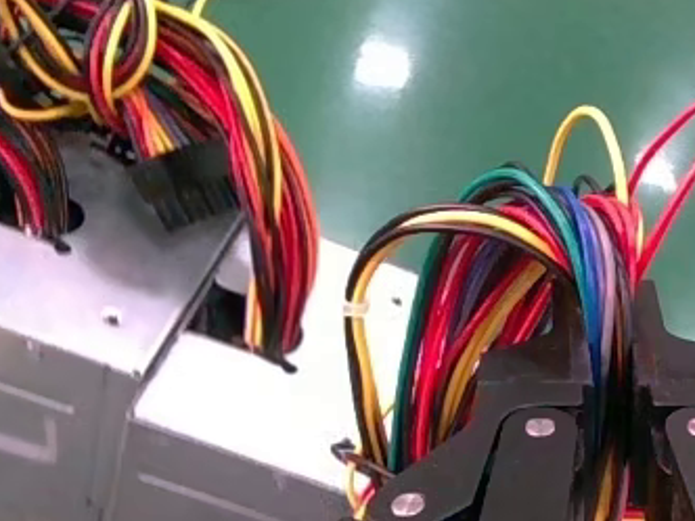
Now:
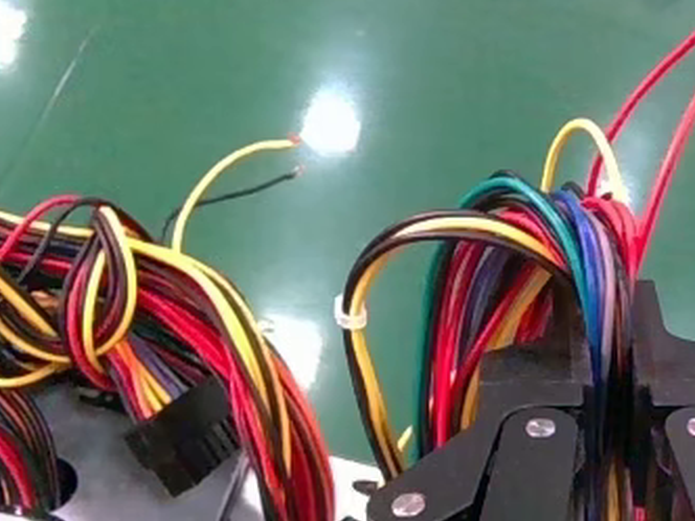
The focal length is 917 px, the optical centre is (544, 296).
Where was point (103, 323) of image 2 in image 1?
[122, 68]
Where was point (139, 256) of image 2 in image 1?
[160, 13]
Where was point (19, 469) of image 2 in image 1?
[33, 194]
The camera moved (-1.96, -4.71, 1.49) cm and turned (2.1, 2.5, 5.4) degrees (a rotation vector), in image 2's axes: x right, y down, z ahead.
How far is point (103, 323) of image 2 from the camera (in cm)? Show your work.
In image 1: (122, 68)
Lens distortion: small
Without the rotation = (122, 68) rotated by (-2.1, -2.5, -5.4) degrees = (58, 142)
Parallax in y = 142 - 323 = -181 px
Pixels from centre = 142 - 296 = -154 px
Depth = (focal length × move down - pixels from centre × move ahead) / parallax = (917 × (-4.71) - (-154) × 1.49) / (-181) = (-4319.07 - (-229.46)) / (-181) = -4089.61 / (-181) = 22.6 cm
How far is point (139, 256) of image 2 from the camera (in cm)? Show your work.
In image 1: (160, 13)
Lens distortion: small
Without the rotation = (160, 13) rotated by (-2.1, -2.5, -5.4) degrees = (92, 84)
Parallax in y = 84 - 256 = -172 px
Pixels from centre = 84 - 296 = -212 px
Depth = (focal length × move down - pixels from centre × move ahead) / parallax = (917 × (-4.71) - (-212) × 1.49) / (-172) = (-4319.07 - (-315.88)) / (-172) = -4003.19 / (-172) = 23.3 cm
